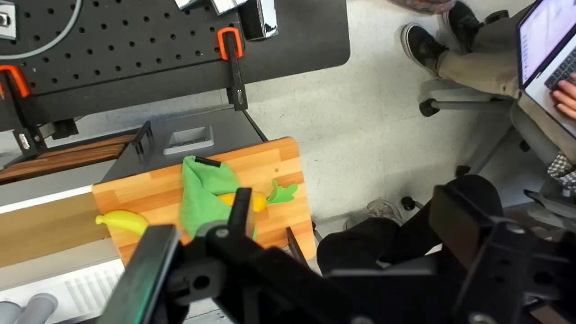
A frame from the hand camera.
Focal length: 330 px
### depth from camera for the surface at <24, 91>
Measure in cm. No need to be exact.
Roughly 40 cm.

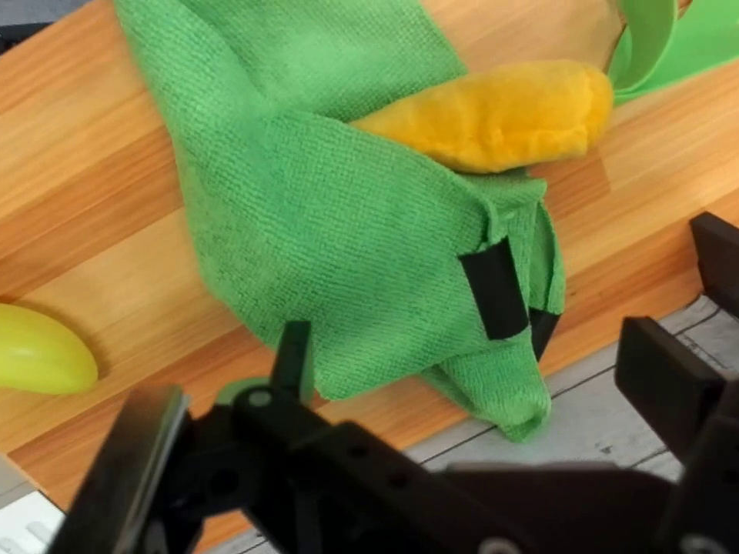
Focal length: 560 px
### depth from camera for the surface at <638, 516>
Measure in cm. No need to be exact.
Roughly 8 cm.

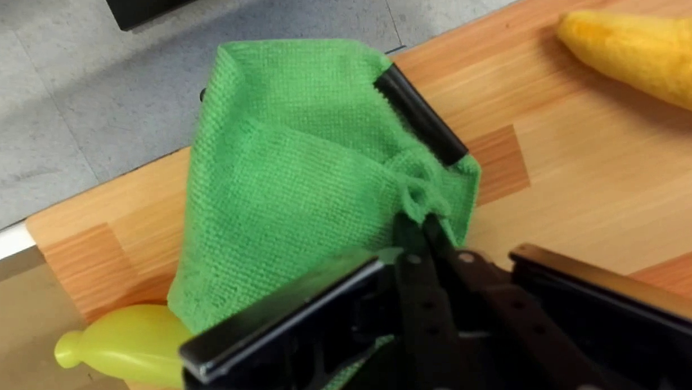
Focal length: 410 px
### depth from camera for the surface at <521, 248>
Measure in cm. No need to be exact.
Roughly 13 cm.

